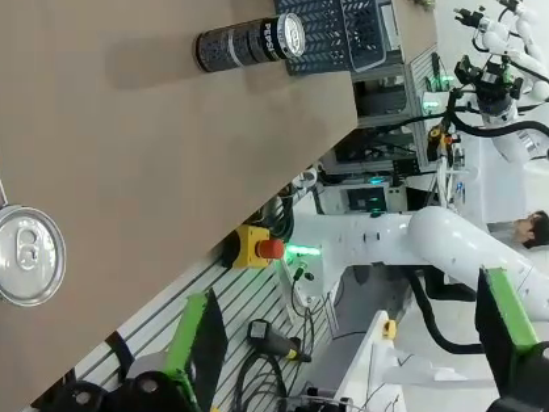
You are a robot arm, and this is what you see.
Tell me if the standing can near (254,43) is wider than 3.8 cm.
Yes.
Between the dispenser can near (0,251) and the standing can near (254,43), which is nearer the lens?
The dispenser can is nearer the lens.
